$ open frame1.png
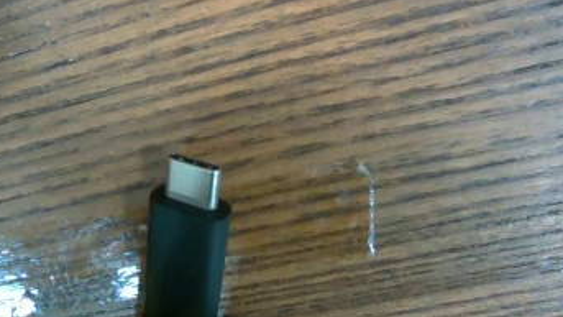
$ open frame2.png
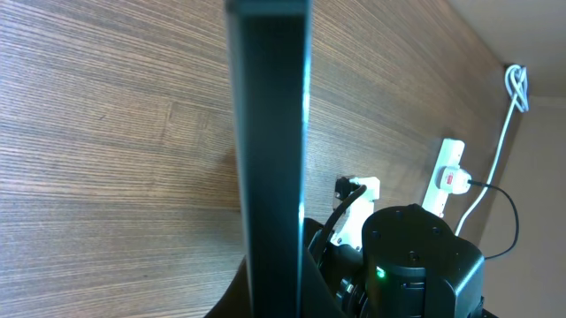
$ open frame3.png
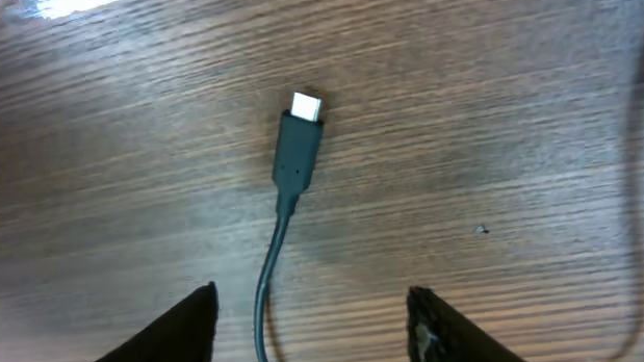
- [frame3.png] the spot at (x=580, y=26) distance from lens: 8.6cm
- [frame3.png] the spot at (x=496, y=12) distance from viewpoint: 8.5cm
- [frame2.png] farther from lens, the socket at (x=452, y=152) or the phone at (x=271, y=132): The socket
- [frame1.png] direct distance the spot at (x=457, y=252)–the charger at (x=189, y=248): 4.3cm
